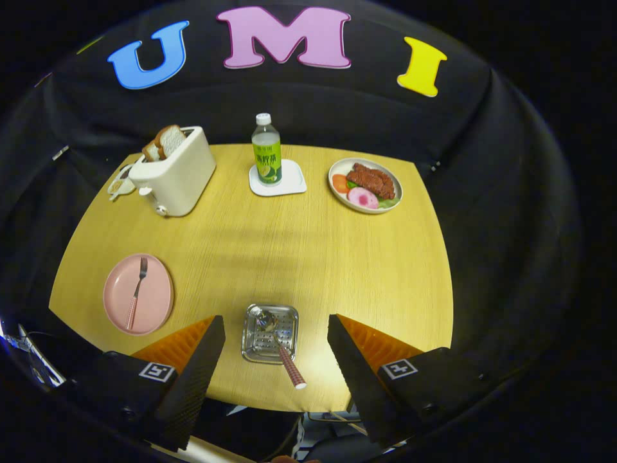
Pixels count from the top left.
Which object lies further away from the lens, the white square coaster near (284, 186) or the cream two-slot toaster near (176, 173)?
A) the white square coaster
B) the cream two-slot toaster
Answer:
A
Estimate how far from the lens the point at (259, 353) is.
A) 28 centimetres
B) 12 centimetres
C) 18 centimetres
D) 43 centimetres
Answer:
A
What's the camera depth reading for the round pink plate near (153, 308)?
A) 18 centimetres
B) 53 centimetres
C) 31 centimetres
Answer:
C
